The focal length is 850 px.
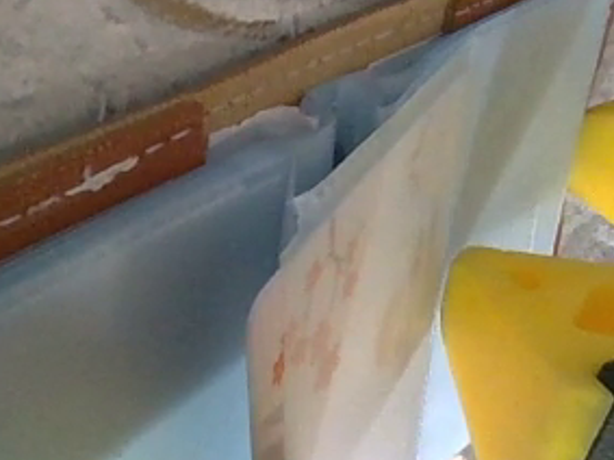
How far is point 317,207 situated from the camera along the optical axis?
0.084 meters

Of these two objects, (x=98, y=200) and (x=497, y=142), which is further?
(x=497, y=142)

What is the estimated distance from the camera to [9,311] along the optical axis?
0.068m

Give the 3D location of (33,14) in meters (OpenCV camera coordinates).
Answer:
(-0.021, -0.017, 0.065)

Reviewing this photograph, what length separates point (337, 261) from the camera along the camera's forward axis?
0.089 meters

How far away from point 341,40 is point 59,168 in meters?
0.039

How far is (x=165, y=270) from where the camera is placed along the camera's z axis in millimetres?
81

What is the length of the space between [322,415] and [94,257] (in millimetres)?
36

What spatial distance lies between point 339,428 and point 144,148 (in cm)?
4.6

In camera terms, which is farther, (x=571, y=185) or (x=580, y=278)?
(x=571, y=185)

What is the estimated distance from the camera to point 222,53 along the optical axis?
0.275 feet

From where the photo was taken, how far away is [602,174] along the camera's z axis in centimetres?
16.6

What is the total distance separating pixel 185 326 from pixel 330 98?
30mm

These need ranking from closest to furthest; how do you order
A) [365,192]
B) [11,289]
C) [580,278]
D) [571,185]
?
[11,289] < [365,192] < [580,278] < [571,185]

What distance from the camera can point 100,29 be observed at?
0.071 metres

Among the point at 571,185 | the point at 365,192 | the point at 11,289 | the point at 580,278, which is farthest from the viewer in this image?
the point at 571,185

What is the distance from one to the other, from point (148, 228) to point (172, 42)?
17 mm

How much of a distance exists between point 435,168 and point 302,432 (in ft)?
0.125

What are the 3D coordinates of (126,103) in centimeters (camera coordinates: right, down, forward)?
(-1.7, -1.2, 7.7)

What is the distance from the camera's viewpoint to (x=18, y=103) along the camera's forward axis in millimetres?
67

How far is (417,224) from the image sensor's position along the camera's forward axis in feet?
0.363

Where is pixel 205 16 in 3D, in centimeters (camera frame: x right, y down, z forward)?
(-1.0, -2.0, 7.9)

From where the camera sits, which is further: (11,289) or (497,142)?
(497,142)
